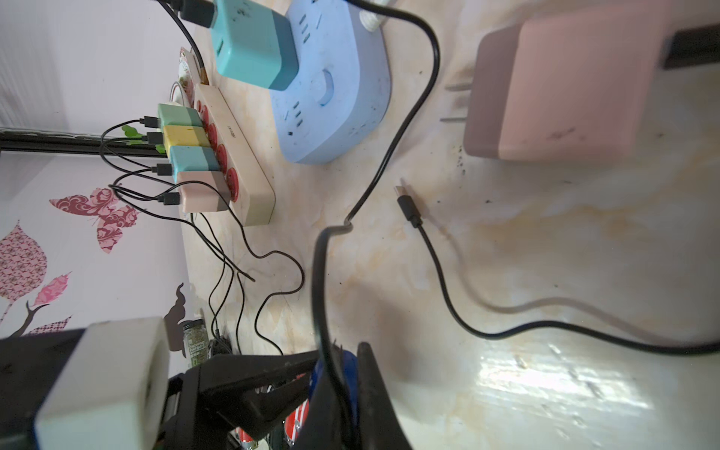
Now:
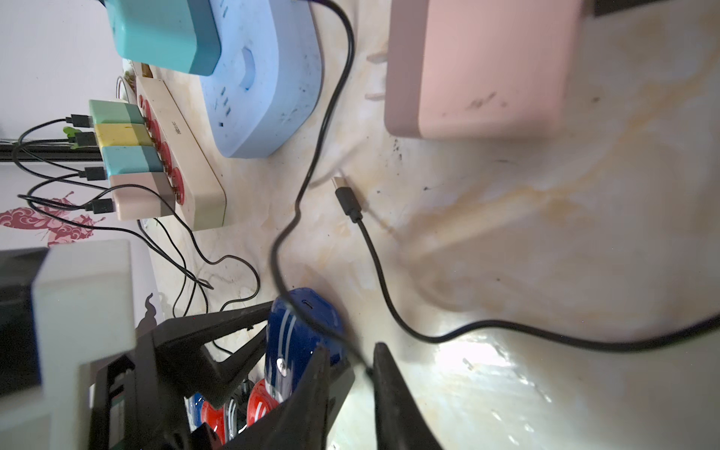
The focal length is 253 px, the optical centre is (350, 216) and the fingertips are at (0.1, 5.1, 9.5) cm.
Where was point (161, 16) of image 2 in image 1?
[258, 42]
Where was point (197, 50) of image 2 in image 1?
[280, 70]
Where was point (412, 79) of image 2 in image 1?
[496, 110]
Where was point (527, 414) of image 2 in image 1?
[578, 410]
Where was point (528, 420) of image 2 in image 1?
[580, 415]
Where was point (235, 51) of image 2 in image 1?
[315, 72]
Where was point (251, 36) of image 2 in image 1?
[332, 61]
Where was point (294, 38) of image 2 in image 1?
[372, 64]
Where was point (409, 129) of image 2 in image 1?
[487, 152]
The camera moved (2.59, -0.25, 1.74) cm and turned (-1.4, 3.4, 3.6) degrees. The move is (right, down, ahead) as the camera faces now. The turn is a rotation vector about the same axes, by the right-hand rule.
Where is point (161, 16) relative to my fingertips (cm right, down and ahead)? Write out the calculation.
In image 1: (258, 42)
Lens distortion: small
With the camera's turn undone = (258, 42) rotated by (1.4, -3.4, -3.6) degrees = (227, 35)
Parallax in x = 227 − 161 = 66 px
Pixels from centre = 227 − 350 = -123 px
Depth = (focal length × move right − pixels from centre × move ahead) ÷ parallax = (253 × 2.59 − (-123) × 1.74) ÷ 66 = (655.27 − (-214.02)) ÷ 66 = 869.29 ÷ 66 = 13.2 cm
Right of the camera ≈ -9.9 cm
Down from the camera ≈ -9.7 cm
From the fingertips = (right, down, depth) − fingertips = (-9.9, -9.7, 13.2) − (0.1, 5.1, 9.5) = (-10.0, -14.8, 3.7) cm
Would the fingertips close on that exact spot? no
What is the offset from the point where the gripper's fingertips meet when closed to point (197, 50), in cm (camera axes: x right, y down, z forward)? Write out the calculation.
In image 1: (280, 70)
Lens distortion: small
With the camera's turn undone = (280, 70) rotated by (1.4, -3.4, -3.6) degrees = (253, 64)
Parallax in x = 253 − 197 = 56 px
Pixels from centre = 253 − 350 = -97 px
Depth = (focal length × move right − pixels from centre × move ahead) ÷ parallax = (253 × 2.59 − (-97) × 1.74) ÷ 56 = (655.27 − (-168.78)) ÷ 56 = 824.05 ÷ 56 = 14.7 cm
Right of the camera ≈ -8.9 cm
Down from the camera ≈ -9.0 cm
From the fingertips = (right, down, depth) − fingertips = (-8.9, -9.0, 14.7) − (0.1, 5.1, 9.5) = (-9.0, -14.1, 5.2) cm
Would the fingertips close on that exact spot? no
